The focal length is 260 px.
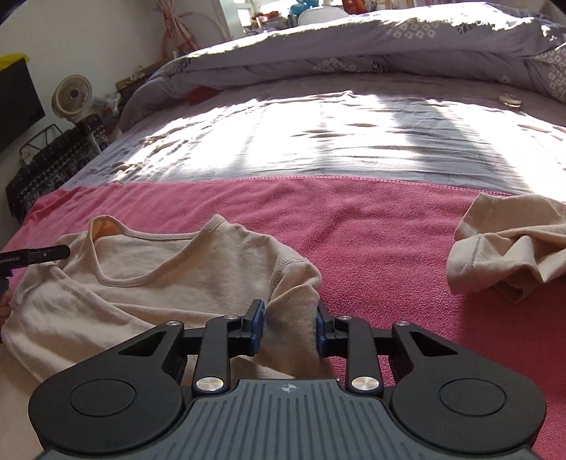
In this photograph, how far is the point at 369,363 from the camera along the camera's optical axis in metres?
0.065

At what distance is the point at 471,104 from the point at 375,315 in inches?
18.54

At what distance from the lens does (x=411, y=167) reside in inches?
10.22

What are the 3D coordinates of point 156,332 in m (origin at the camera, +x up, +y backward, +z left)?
(-0.030, -0.079, 0.045)

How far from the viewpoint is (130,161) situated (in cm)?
49.4

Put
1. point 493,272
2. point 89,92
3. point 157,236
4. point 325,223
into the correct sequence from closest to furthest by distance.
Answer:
point 493,272, point 325,223, point 157,236, point 89,92

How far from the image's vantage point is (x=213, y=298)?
17.9 cm

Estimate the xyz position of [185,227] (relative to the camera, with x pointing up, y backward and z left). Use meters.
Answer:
(0.017, -0.257, 0.105)

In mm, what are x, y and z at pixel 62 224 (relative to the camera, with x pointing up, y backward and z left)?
(39, -366, 433)

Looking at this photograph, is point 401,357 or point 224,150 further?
point 224,150

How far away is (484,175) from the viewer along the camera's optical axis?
22.6cm

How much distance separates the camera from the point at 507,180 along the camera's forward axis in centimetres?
21.2

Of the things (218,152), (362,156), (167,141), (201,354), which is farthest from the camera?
(167,141)

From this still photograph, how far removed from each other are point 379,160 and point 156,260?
25.8 centimetres

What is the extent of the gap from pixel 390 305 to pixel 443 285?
0.132 ft

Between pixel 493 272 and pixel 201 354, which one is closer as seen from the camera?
pixel 201 354

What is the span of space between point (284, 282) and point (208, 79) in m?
0.862

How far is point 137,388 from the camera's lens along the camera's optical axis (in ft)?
0.159

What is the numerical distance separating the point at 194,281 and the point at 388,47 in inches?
28.13

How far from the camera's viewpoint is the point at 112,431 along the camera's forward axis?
0.034 metres

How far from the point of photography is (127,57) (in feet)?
5.059

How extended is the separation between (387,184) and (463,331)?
159 millimetres

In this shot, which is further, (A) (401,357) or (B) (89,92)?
(B) (89,92)
